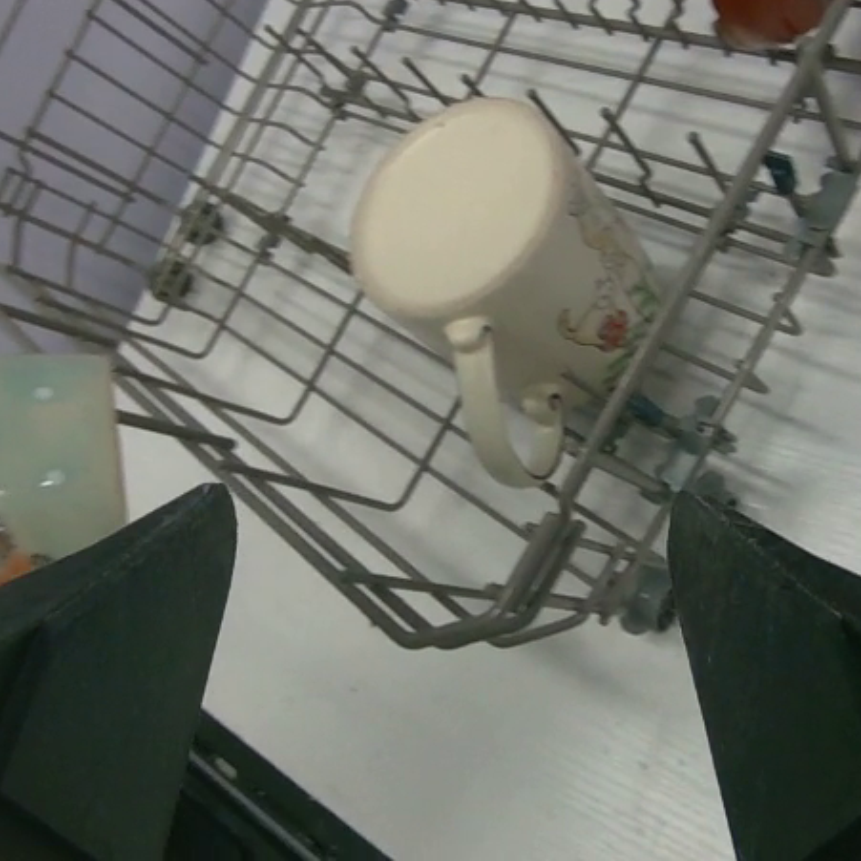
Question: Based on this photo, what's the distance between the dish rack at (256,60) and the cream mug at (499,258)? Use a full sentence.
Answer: The actual distance between the dish rack at (256,60) and the cream mug at (499,258) is close to 49.9 centimeters.

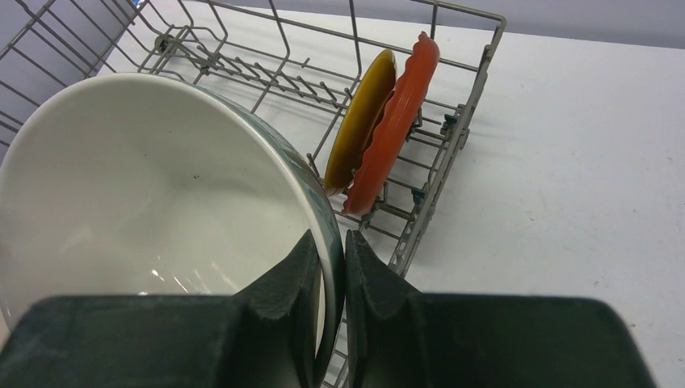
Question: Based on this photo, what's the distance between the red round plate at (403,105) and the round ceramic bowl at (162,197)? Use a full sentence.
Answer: The actual distance between the red round plate at (403,105) and the round ceramic bowl at (162,197) is close to 15.8 centimeters.

